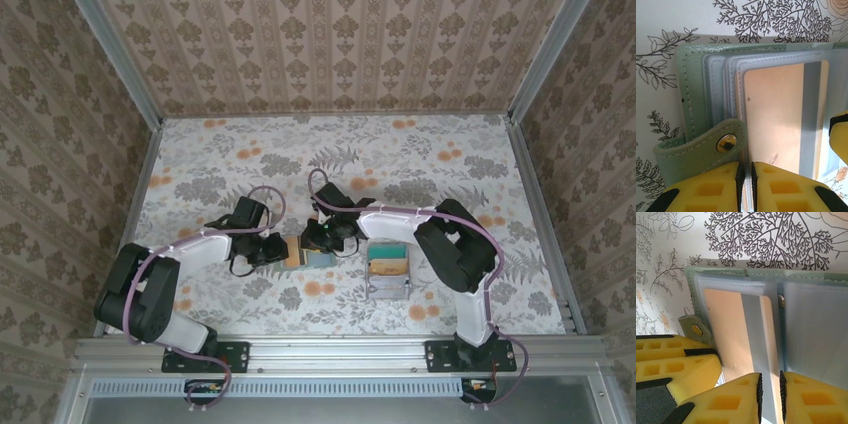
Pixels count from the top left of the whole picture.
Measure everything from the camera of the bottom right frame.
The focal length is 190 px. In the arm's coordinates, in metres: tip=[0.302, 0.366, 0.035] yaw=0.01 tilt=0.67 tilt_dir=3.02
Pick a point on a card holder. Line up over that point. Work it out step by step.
Card holder: at (843, 324)
Going straight down, the gripper lands at: (778, 374)
Offset right in the image ~ 0.027 m
Offset up in the image ~ 0.034 m
Image right, in the arm's axes = (cos(yaw), sin(yaw)) = (cos(0.01), sin(0.01)) = (1.000, 0.010)
Image up, in the arm's axes = (-sin(yaw), cos(yaw)) = (-0.010, 1.000)
Move = offset right * image right + offset up * image up = 0.027 * (1.000, 0.010) + 0.034 * (-0.010, 1.000) = (0.027, 0.034) m
Goal = tip + move = (0.302, 0.366) + (0.027, 0.034) = (0.329, 0.400) m
Distance to move = sqrt(0.027**2 + 0.034**2) = 0.043 m
Already lined up (within 0.02 m)? 0.043 >= 0.02, so no
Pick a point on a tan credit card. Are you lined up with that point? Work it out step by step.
Tan credit card: at (737, 329)
Going straight down, the gripper lands at: (778, 374)
Offset right in the image ~ -0.028 m
Offset up in the image ~ 0.019 m
Image right, in the arm's axes = (cos(yaw), sin(yaw)) = (cos(0.01), sin(0.01)) = (1.000, 0.010)
Image up, in the arm's axes = (-sin(yaw), cos(yaw)) = (-0.010, 1.000)
Move = offset right * image right + offset up * image up = -0.028 * (1.000, 0.010) + 0.019 * (-0.010, 1.000) = (-0.028, 0.019) m
Goal = tip + move = (0.302, 0.366) + (-0.028, 0.019) = (0.274, 0.385) m
Distance to move = sqrt((-0.028)**2 + 0.019**2) = 0.034 m
Lined up (within 0.02 m)? 0.034 >= 0.02, so no
